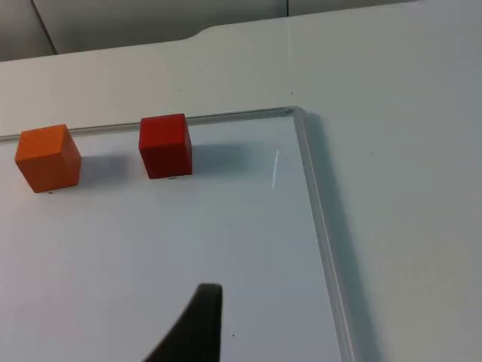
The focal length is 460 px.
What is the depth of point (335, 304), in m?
0.398
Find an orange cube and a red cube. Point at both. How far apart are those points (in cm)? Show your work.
Orange cube: at (47, 156), depth ≈ 48.3 cm
Red cube: at (164, 139), depth ≈ 48.1 cm
Offset across the image ≈ 12.3 cm
Depth offset = 48.3 - 48.1 = 0.2 cm
Total distance = √(offset across the image² + depth offset²) = √(12.3² + 0.2²) = 12.3 cm
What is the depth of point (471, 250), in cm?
42.6
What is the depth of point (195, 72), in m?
0.658
